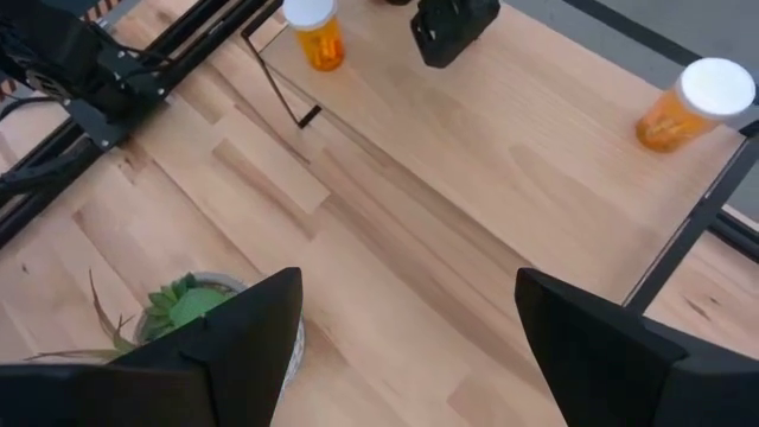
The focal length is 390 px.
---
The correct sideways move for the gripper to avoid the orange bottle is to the left.
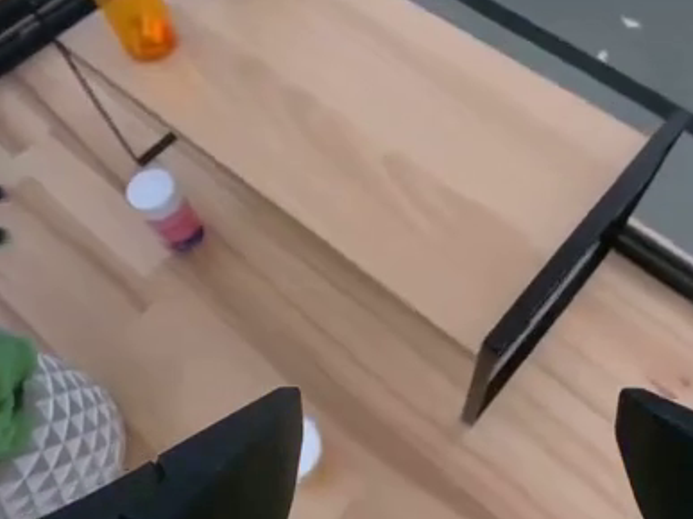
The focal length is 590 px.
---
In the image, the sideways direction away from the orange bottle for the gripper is right.
